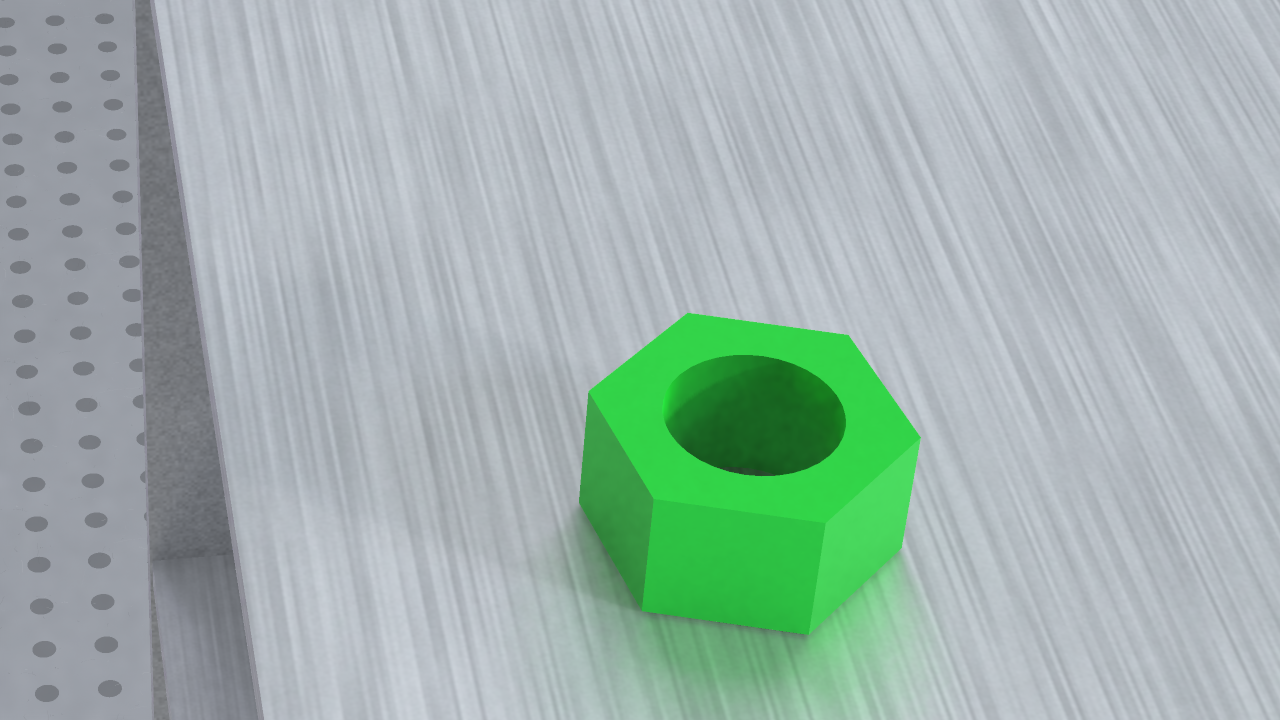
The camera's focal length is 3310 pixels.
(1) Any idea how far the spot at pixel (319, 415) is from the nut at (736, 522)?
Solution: 7.0 cm.
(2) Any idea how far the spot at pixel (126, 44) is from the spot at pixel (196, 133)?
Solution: 228.4 cm.
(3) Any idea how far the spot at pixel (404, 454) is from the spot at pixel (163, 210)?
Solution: 17.1 cm.
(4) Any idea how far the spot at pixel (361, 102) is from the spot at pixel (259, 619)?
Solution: 11.6 cm.
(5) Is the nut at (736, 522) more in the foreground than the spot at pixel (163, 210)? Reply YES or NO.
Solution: YES.
